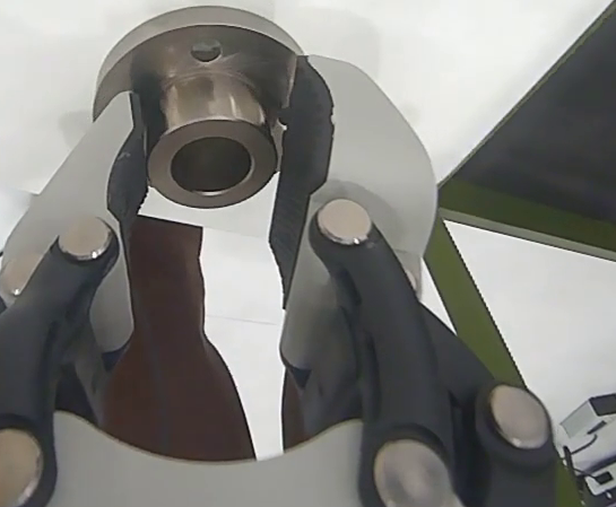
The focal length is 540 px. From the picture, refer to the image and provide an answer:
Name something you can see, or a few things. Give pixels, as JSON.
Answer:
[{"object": "flanged bushing", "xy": [207, 141]}]

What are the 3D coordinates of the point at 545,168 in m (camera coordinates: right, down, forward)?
(0.211, -0.075, 0.513)

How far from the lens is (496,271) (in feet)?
5.258

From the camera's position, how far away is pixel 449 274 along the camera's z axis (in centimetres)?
38.5

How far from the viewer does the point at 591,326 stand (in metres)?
2.019

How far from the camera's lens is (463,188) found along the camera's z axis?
0.496 meters

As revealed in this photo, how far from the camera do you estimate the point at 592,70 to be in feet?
1.388

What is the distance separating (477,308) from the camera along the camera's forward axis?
369mm

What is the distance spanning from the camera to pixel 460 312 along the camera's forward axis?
1.218 feet

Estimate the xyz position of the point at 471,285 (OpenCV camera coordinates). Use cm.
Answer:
(10.1, 1.9, 37.5)

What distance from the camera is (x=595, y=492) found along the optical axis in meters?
3.437
